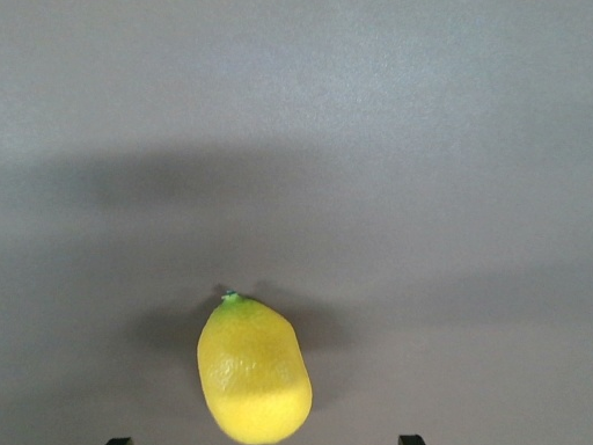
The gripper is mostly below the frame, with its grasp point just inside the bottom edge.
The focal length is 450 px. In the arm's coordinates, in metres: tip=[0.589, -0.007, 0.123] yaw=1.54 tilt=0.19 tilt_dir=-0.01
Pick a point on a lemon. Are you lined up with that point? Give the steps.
Lemon: pixel (256, 387)
Spot straight below the gripper: (274, 347)
Offset right in the picture ≈ -0.009 m
Offset up in the picture ≈ -0.017 m
Picture right, in the arm's axes = (cos(yaw), sin(yaw)) = (cos(1.54), sin(1.54)) = (0.031, 1.000)
Picture up, in the arm's axes = (-sin(yaw), cos(yaw)) = (-1.000, 0.031)
Move = offset right × picture right + offset up × picture up = -0.009 × (0.031, 1.000) + (-0.017) × (-1.000, 0.031) = (0.017, -0.010) m
Target = tip + move = (0.589, -0.007) + (0.017, -0.010) = (0.606, -0.017) m
Distance to move = √(0.017² + (-0.010)²) = 0.01972 m
Lined up (within 0.02 m)? 0.01972 < 0.02, so yes
